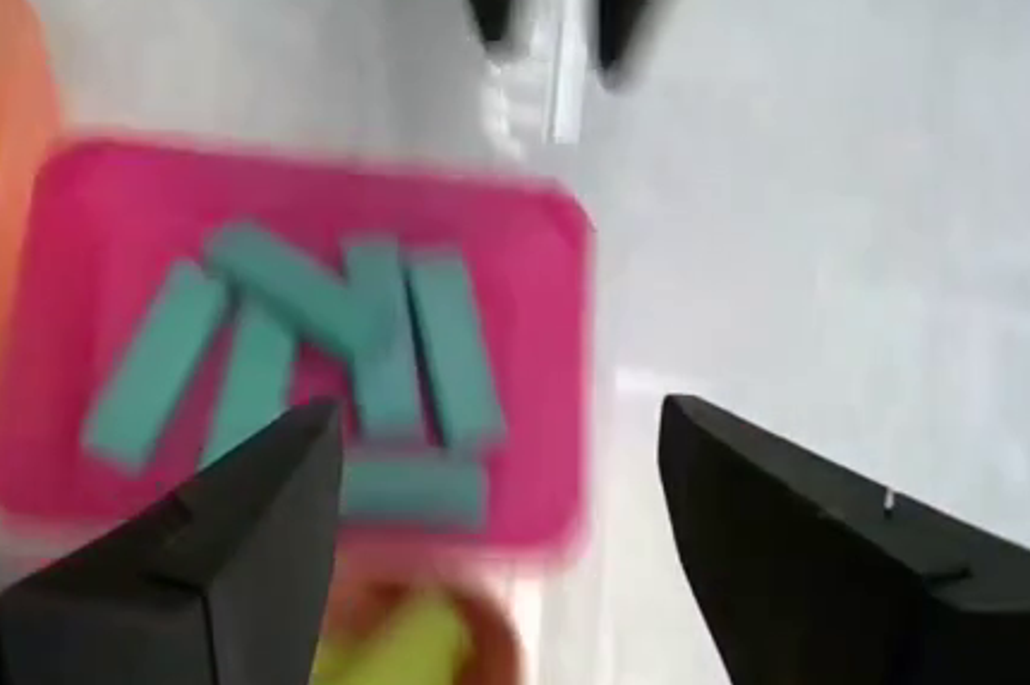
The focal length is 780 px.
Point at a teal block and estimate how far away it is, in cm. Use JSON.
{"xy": [132, 405], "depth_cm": 28.6}
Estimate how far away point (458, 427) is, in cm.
29.5
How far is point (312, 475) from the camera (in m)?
0.083
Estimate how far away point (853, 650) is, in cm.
6.5
